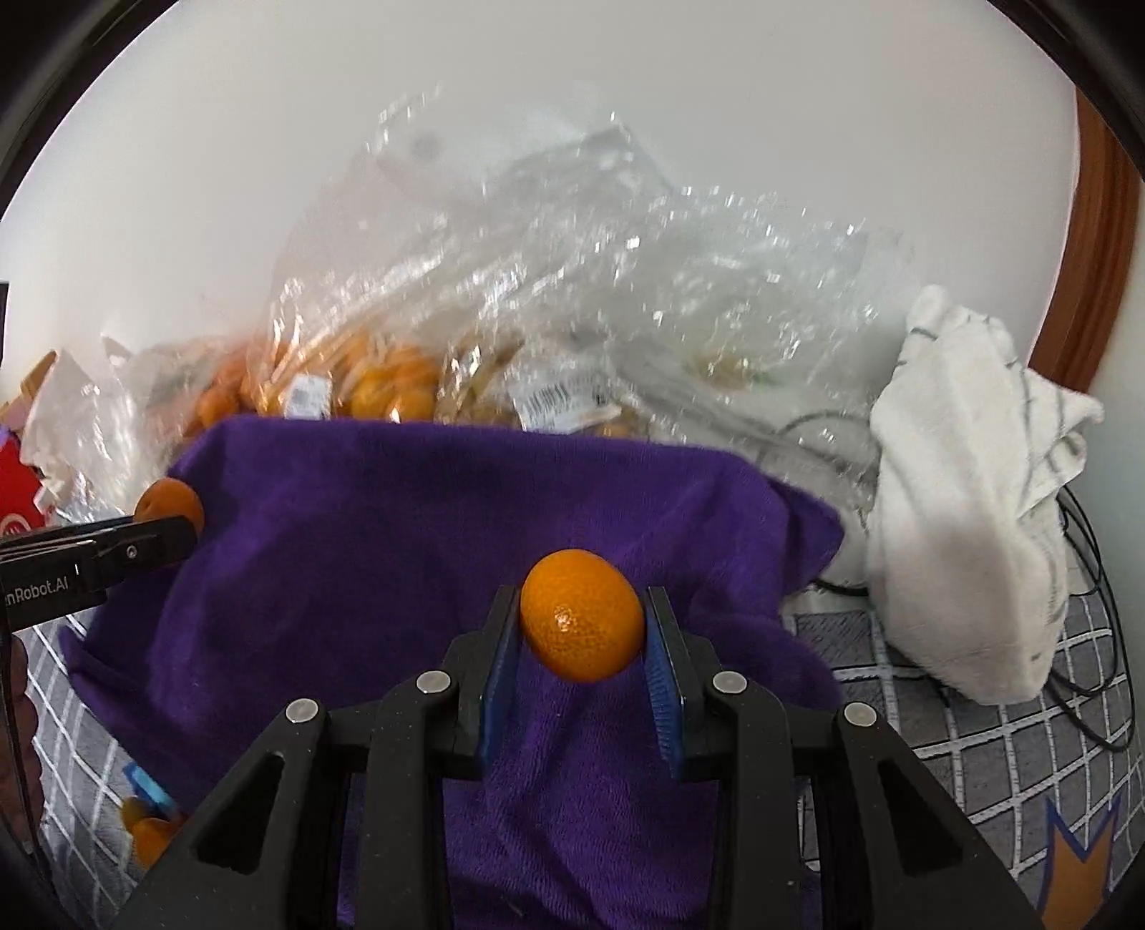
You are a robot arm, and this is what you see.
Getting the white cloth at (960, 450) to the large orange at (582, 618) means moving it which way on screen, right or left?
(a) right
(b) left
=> b
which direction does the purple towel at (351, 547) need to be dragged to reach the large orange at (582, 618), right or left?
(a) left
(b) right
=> b
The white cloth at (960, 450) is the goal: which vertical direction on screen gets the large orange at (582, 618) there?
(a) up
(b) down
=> a
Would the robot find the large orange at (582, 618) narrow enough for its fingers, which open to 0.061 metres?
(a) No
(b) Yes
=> b
